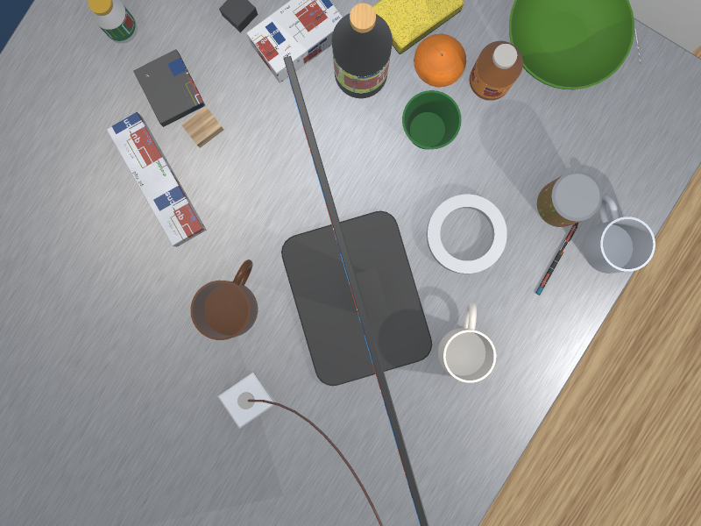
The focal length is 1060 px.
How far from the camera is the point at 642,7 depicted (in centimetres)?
215.7

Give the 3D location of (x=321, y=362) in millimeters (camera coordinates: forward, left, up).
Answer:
(1494, 41, -140)

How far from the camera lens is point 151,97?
1489 mm

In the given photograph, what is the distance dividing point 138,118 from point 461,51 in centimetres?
45.6

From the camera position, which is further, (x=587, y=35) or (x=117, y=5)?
(x=587, y=35)

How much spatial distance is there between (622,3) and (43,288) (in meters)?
0.905

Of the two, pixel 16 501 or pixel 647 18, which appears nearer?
pixel 16 501

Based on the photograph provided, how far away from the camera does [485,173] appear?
1.513 meters

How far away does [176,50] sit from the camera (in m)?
1.491

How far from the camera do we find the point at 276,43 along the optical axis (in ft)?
4.756

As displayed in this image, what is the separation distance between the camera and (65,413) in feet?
4.931

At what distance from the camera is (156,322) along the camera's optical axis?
1.507 m

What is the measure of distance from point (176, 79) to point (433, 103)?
1.183 feet

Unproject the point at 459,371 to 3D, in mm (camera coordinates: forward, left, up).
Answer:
(1499, -154, -152)

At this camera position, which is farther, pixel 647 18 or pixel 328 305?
pixel 647 18

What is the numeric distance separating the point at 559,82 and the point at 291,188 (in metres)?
0.405

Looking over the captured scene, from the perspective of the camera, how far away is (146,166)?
1476 millimetres
